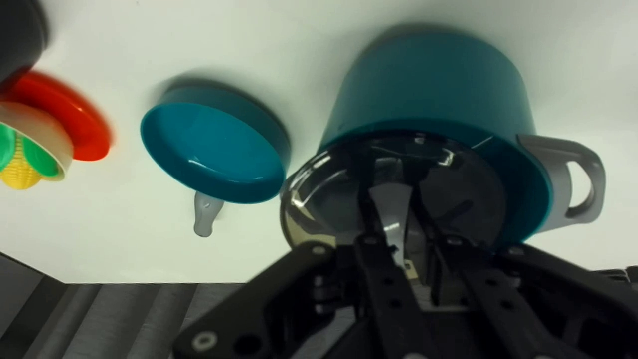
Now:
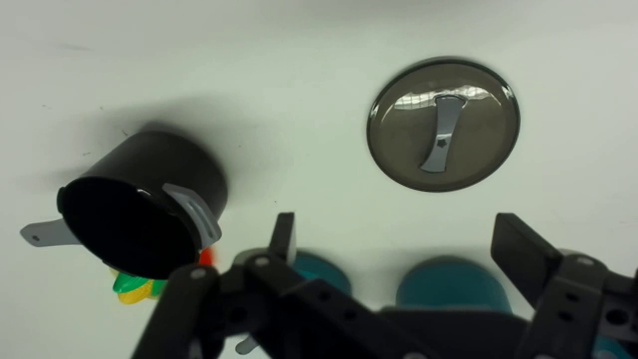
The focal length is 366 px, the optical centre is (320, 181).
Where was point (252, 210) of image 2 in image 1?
[89, 20]
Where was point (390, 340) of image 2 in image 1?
on the gripper
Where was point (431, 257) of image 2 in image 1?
[381, 36]
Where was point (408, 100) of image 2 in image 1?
out of view
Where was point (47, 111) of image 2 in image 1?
out of view
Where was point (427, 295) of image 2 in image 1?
[358, 94]
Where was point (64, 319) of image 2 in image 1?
[47, 222]
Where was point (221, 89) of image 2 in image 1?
out of view
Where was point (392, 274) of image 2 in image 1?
[333, 88]
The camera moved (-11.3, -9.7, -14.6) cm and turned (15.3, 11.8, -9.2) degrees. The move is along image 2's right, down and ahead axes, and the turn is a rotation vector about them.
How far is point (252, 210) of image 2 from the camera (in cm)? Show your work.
Match in image 1: (89, 20)
Lens distortion: small
With the camera's turn undone = (89, 20) rotated by (-15.3, -11.8, 9.2) degrees = (22, 69)
Parallax in x = 22 - 252 = -230 px
Pixels from centre = 22 - 320 = -298 px
Depth = (focal length * move right - pixels from centre * move ahead) / parallax = (366 * (-11.3) - (-298) * (-14.6)) / (-230) = (-4135.8 - 4350.8) / (-230) = -8486.6 / (-230) = 36.9 cm
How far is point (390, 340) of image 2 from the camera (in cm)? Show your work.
Match in image 1: it moves with the camera, so can't triangulate
Depth: about 7.5 cm
